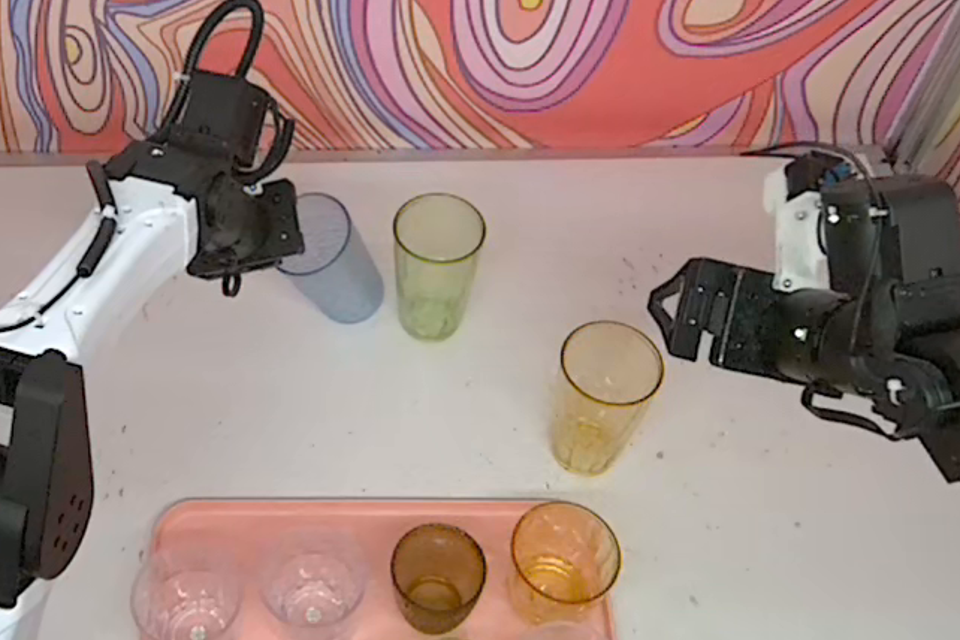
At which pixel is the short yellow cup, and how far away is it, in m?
(564, 558), 0.917 m
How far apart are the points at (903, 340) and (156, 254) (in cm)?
42.7
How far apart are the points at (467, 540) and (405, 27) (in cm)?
55.2
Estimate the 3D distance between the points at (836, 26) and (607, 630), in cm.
67.7
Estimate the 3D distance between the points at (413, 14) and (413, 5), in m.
0.01
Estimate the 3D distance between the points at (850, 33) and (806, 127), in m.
0.13
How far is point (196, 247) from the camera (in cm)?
73.6
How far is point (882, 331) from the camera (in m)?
0.57
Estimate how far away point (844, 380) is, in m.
0.62
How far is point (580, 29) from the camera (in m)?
1.16
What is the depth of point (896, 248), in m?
0.57
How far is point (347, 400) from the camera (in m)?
1.09
